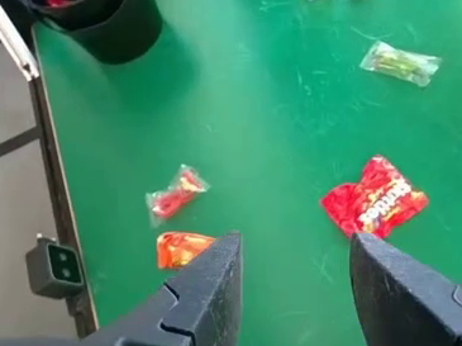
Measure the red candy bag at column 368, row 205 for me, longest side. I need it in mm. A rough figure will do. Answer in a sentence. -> The real-world length of the red candy bag at column 368, row 205 comes to approximately 78 millimetres.
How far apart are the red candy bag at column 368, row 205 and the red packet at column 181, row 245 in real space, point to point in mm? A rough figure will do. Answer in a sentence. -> The actual distance between the red candy bag at column 368, row 205 and the red packet at column 181, row 245 is close to 187 millimetres.
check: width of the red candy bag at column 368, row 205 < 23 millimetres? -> no
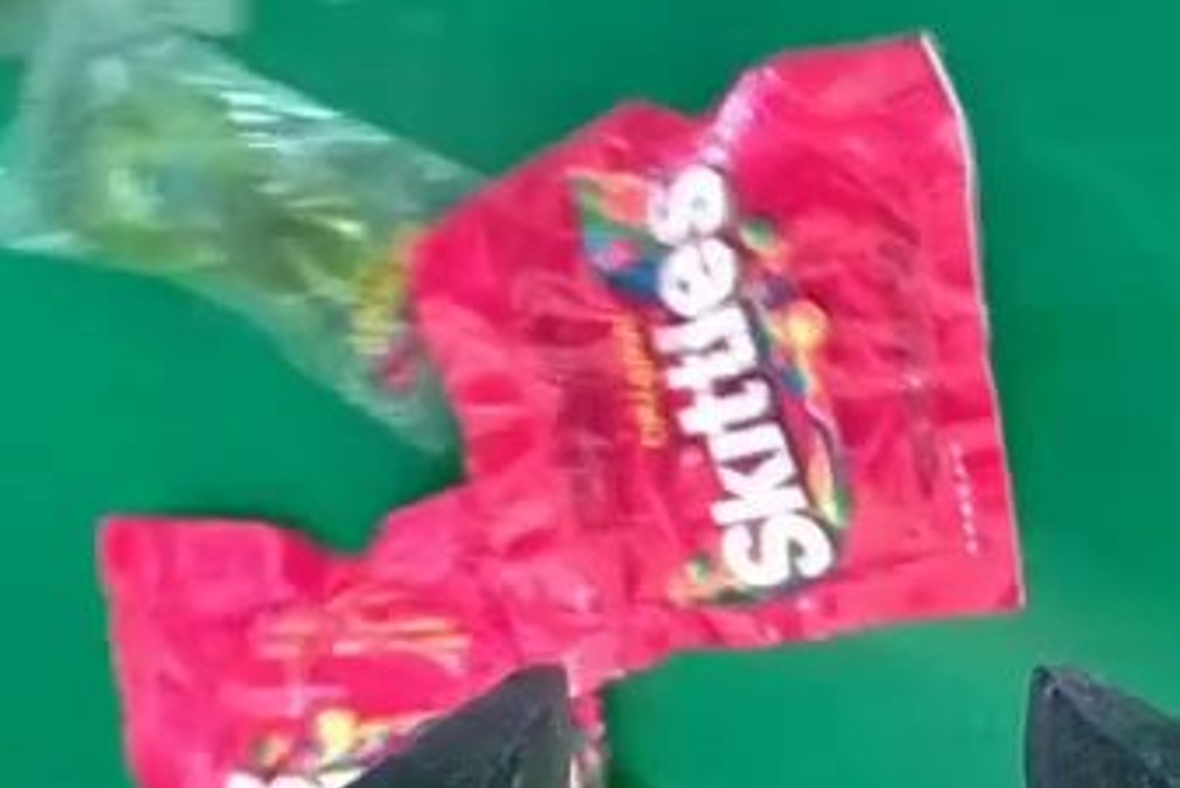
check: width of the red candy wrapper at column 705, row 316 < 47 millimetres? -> no
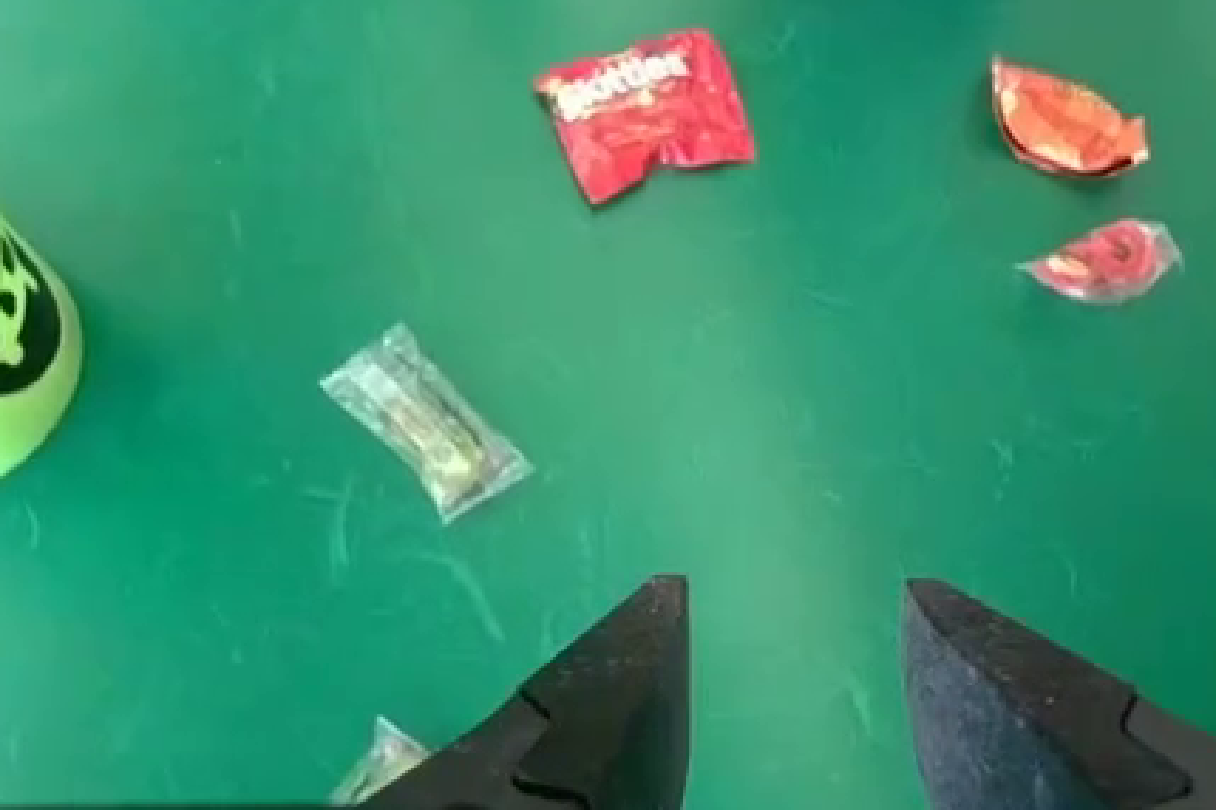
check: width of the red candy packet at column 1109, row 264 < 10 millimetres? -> no
